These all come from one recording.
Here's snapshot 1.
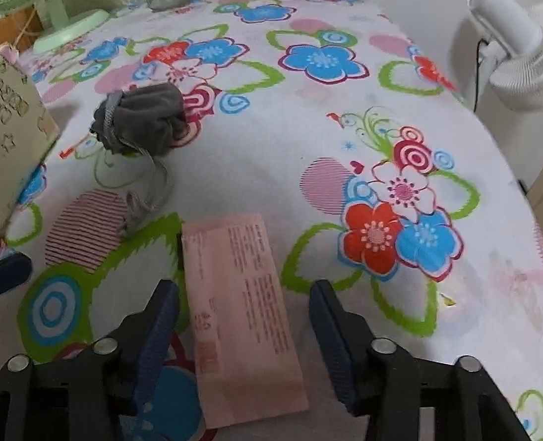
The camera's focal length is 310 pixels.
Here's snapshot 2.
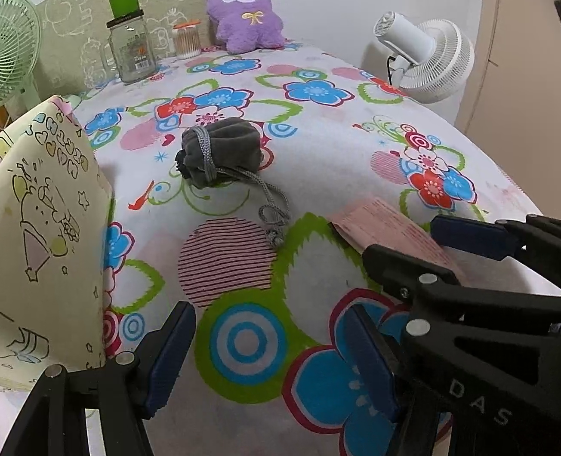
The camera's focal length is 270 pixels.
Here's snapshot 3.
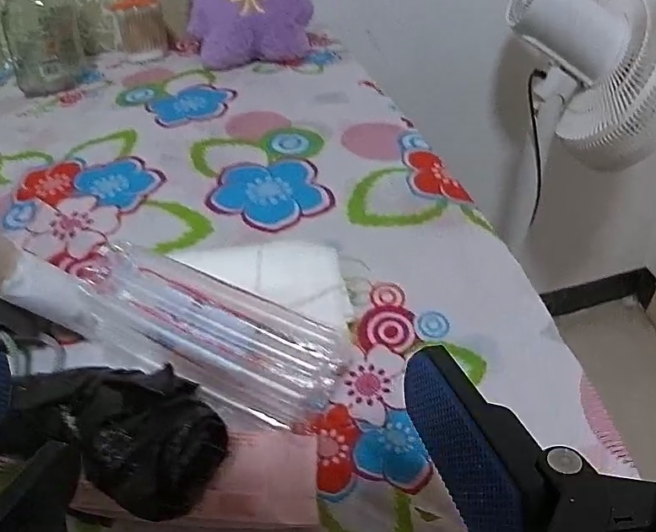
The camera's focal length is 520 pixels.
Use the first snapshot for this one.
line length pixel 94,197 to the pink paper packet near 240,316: 12.0 centimetres
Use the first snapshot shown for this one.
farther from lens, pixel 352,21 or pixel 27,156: pixel 352,21
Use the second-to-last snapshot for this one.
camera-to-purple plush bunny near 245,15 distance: 38.7 centimetres
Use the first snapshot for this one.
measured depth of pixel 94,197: 16.6 centimetres
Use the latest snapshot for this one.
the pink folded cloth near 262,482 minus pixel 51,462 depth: 6.6 centimetres
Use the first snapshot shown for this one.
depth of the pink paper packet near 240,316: 12.1 centimetres
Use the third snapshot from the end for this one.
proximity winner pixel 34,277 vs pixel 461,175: pixel 34,277
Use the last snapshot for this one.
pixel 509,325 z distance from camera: 24.3 centimetres
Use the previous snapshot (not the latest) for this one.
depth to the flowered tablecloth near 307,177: 18.7 centimetres
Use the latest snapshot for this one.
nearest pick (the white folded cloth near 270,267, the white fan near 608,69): the white folded cloth
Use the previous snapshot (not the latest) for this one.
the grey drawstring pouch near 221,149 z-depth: 16.1 centimetres
